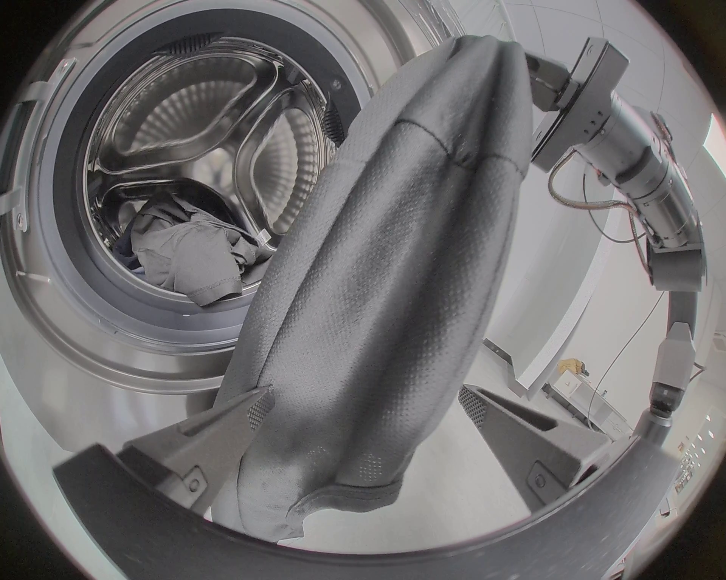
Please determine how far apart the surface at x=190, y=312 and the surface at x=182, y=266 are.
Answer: Roughly 5.7 cm in a straight line.
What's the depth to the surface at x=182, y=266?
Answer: 17.8 cm.
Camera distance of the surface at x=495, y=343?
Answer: Somewhere near 210.3 cm.
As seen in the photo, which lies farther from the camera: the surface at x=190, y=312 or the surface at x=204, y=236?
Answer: The surface at x=204, y=236 is the farther one.
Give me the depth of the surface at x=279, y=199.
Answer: Maybe 42.1 cm.
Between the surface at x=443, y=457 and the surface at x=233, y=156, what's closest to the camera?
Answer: That's the surface at x=233, y=156.
